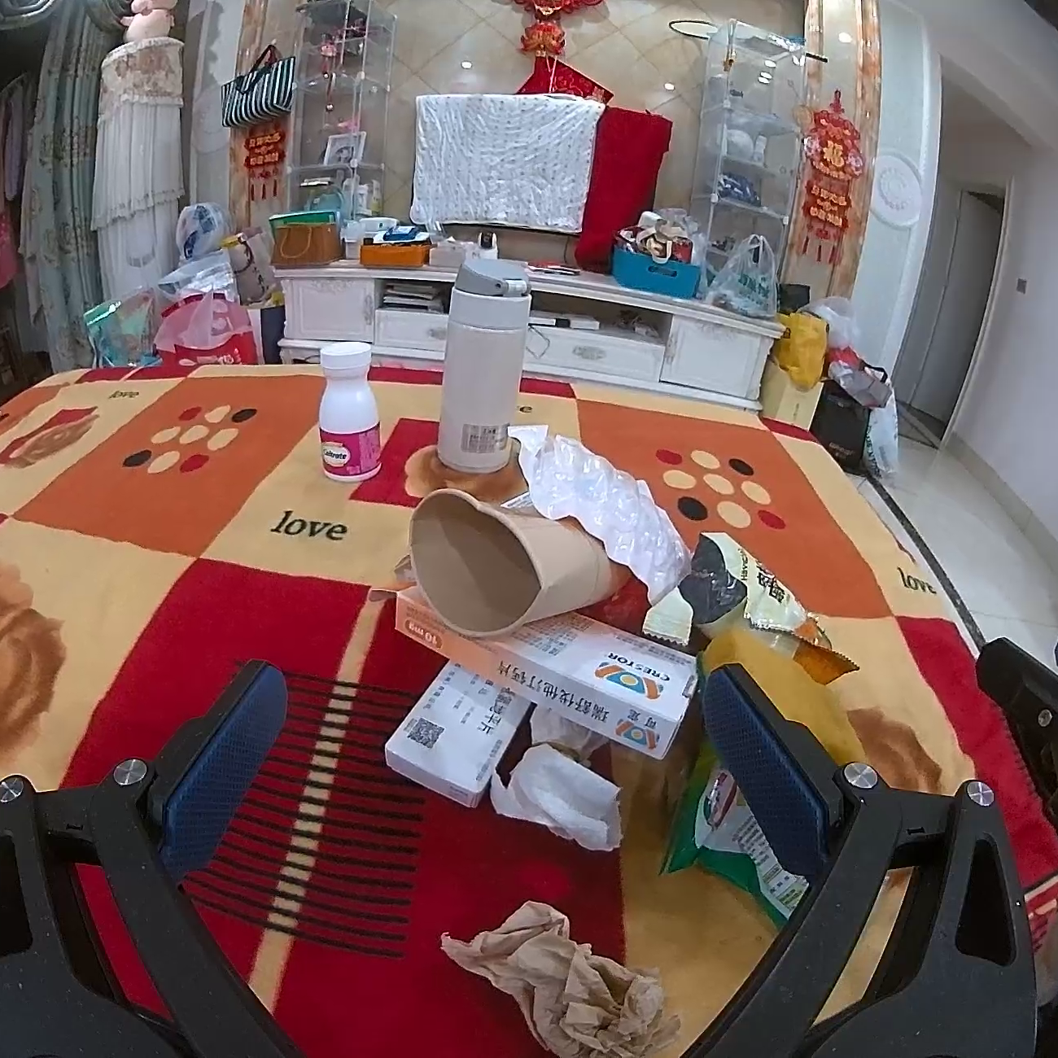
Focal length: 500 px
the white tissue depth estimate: 17.2 cm
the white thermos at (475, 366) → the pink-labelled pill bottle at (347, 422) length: 10.8 cm
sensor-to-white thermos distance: 37.2 cm
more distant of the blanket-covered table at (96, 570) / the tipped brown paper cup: The blanket-covered table
